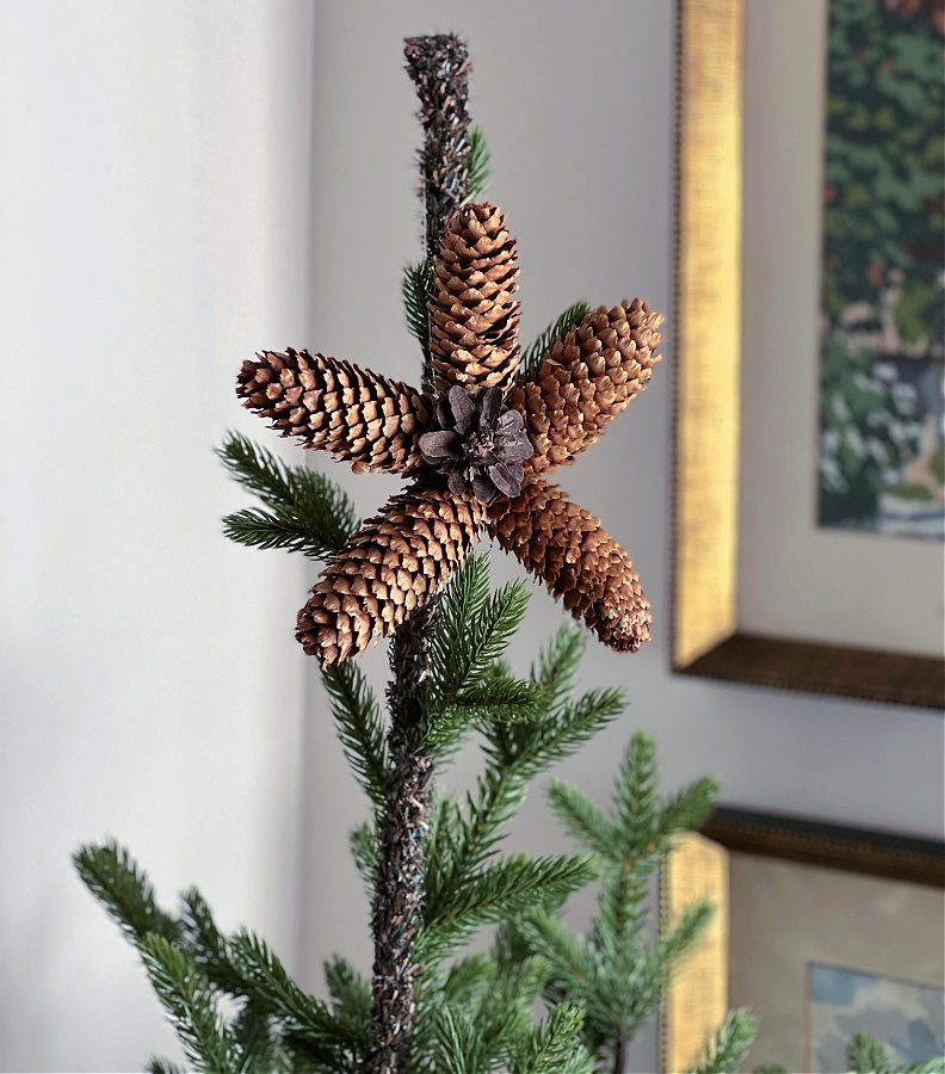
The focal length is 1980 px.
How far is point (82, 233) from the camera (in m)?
1.217
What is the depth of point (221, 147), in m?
1.357
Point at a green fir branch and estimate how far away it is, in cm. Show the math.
Position in the image: (500, 896)
Opposite edges: (421, 934), (585, 859)
Apparent size = sqrt((585 - 421)^2 + (934 - 859)^2) = 180 px
Real size ≈ 9.6 cm
Distance from the camera = focal length * real size / apparent size = 1980 * 9.6 / 180 = 105.6 cm
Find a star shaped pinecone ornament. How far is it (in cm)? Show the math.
Position in the image: (467, 448)
Opposite edges: (345, 659), (513, 240)
Apparent size = sqrt((513 - 345)^2 + (659 - 240)^2) = 451 px
Real size ≈ 21.1 cm
Distance from the camera = focal length * real size / apparent size = 1980 * 21.1 / 451 = 92.6 cm
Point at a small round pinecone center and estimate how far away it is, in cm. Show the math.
Position in the image: (477, 444)
Opposite edges: (446, 394), (510, 495)
Apparent size = sqrt((510 - 446)^2 + (495 - 394)^2) = 120 px
Real size ≈ 5.6 cm
Distance from the camera = focal length * real size / apparent size = 1980 * 5.6 / 120 = 92.4 cm
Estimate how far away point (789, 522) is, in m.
1.393
